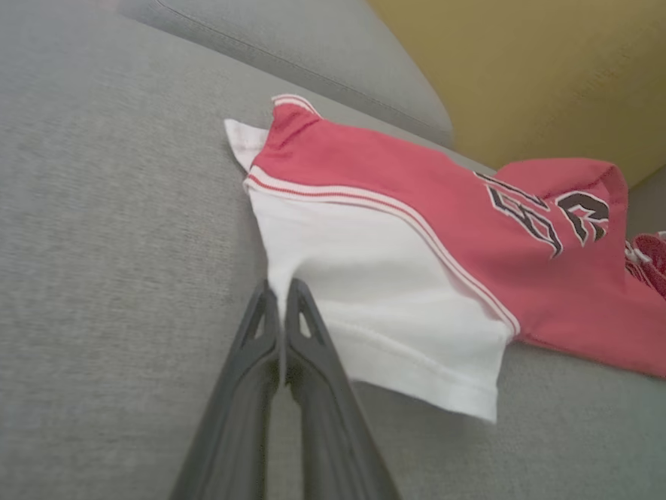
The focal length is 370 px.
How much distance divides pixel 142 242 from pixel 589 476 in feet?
0.80

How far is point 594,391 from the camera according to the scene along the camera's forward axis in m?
0.24

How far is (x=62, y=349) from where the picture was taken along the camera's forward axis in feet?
0.33

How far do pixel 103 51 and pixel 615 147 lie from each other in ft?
2.42

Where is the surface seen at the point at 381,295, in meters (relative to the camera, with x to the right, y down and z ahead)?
(0.020, 0.019, 0.154)

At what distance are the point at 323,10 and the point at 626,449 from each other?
673 millimetres

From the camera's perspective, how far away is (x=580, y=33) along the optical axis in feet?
1.91

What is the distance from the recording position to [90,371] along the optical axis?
0.10 m

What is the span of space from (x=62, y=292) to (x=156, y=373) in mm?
42

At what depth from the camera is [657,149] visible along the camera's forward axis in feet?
2.20

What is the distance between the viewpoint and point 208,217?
163 millimetres

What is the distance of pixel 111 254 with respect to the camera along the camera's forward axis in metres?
0.13

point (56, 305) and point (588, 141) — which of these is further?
point (588, 141)

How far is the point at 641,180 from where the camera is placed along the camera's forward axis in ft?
2.43

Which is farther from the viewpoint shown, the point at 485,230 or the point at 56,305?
the point at 485,230

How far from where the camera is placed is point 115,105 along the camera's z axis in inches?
7.11

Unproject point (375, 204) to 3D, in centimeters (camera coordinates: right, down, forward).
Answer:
(2.0, -2.2, 18.2)

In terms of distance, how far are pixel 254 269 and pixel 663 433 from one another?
0.964 ft

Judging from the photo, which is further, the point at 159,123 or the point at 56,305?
the point at 159,123

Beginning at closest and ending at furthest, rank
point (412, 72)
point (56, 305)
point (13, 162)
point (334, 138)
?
point (56, 305), point (13, 162), point (334, 138), point (412, 72)

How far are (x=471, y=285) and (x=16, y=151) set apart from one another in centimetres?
21.3

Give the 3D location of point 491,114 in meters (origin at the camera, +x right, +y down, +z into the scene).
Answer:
(0.274, -0.235, 0.682)

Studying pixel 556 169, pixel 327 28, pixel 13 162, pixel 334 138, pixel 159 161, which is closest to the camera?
pixel 13 162
